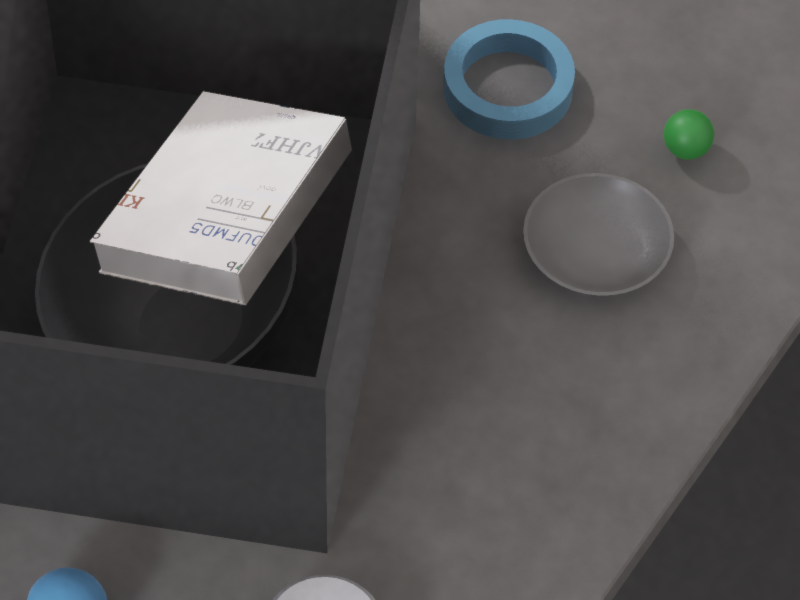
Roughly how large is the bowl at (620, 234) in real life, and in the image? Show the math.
True span ≈ 11.5 cm
Edges: (524, 234), (673, 234)
Apparent span = 673 - 524 = 149 px
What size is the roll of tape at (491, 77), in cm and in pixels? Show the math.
True span ≈ 10.3 cm
Edges: (444, 72), (572, 86)
Apparent span = √((572 - 444)² + (86 - 72)²) = 129 px
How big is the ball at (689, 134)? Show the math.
True span ≈ 3.9 cm
Edges: (689, 109), (689, 159)
Apparent span = 159 - 109 = 50 px
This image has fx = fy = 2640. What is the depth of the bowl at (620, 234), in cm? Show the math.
Distance from the camera = focal length · true span / apparent span = 2640 · 11.5 / 149 = 203.8 cm
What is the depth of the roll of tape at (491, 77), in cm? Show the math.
Distance from the camera = focal length · true span / apparent span = 2640 · 10.3 / 129 = 210.8 cm
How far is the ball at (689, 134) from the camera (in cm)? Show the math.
Distance from the camera = focal length · true span / apparent span = 2640 · 3.9 / 50 = 205.9 cm
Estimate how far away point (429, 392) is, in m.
1.971
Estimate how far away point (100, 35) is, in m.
2.080
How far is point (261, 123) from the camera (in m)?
1.939
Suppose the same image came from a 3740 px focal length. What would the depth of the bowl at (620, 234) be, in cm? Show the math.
Distance from the camera = focal length · true span / apparent span = 3740 · 11.5 / 149 = 288.7 cm
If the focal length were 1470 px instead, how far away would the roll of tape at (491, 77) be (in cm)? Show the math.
Distance from the camera = focal length · true span / apparent span = 1470 · 10.3 / 129 = 117.4 cm
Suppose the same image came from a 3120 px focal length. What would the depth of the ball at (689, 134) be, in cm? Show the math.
Distance from the camera = focal length · true span / apparent span = 3120 · 3.9 / 50 = 243.4 cm
